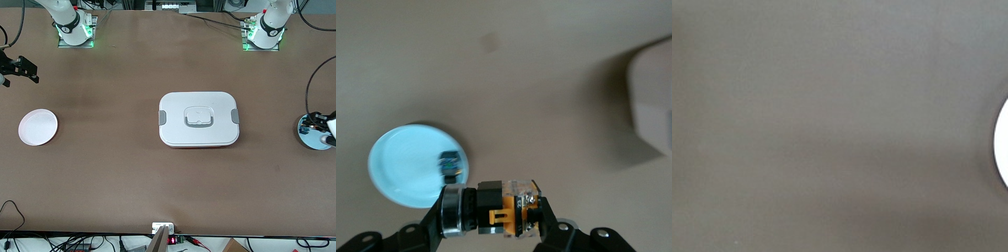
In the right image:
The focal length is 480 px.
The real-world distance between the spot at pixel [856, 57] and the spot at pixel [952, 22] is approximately 11.9 centimetres.
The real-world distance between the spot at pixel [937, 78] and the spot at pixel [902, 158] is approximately 10.4 centimetres.
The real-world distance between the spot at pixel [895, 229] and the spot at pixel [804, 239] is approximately 11.6 centimetres.
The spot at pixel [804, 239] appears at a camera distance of 60.9 centimetres.
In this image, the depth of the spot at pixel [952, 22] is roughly 53.7 centimetres.
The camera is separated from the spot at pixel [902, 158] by 57.0 centimetres.
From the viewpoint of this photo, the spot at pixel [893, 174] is 57.6 centimetres away.
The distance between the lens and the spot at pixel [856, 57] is 56.4 centimetres.
